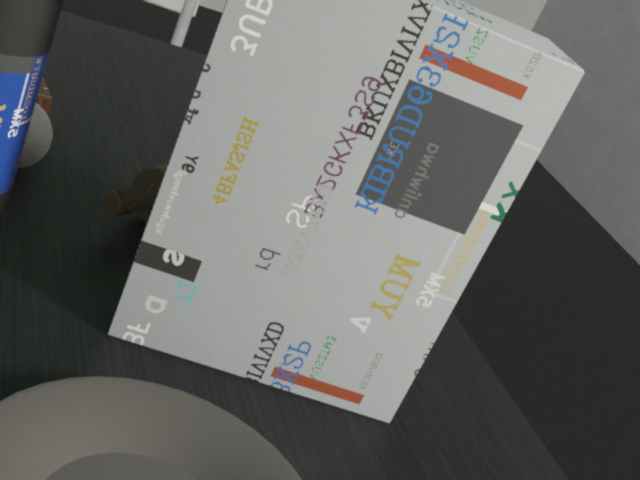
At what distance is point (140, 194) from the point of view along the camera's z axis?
1.710 feet

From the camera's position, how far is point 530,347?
9.099 ft

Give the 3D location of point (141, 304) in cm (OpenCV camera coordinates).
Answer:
(-8.8, 3.2, 42.4)

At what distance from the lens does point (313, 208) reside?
15.88 inches

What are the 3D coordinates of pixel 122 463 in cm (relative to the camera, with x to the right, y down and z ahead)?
(-8.2, 9.2, 35.4)

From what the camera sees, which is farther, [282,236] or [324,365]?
[324,365]

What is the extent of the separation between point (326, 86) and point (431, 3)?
5.7 centimetres

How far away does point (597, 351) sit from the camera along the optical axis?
116.49 inches

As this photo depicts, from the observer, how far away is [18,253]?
46.3 cm

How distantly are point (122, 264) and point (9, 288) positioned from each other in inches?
2.99

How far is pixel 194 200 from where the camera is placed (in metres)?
0.399

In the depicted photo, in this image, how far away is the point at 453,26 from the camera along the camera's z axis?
1.204 ft

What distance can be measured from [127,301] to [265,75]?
0.438 ft

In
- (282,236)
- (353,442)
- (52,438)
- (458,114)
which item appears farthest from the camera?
(353,442)

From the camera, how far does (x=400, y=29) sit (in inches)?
14.44

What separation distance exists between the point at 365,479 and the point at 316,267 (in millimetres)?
105

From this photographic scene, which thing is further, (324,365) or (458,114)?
(324,365)

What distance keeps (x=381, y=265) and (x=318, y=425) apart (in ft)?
0.293

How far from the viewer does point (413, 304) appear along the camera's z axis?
42.9 centimetres

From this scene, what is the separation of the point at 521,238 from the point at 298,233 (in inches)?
133.15

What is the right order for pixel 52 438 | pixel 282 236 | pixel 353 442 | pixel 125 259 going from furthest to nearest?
pixel 125 259
pixel 353 442
pixel 282 236
pixel 52 438

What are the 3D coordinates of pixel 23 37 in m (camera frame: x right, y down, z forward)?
(-0.133, -0.091, 0.384)
